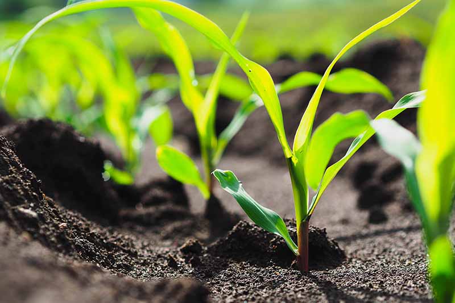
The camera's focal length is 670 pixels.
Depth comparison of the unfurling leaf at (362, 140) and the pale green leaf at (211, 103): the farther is the pale green leaf.
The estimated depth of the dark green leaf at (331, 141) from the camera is 0.356 meters.
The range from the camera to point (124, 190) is 0.485 meters.
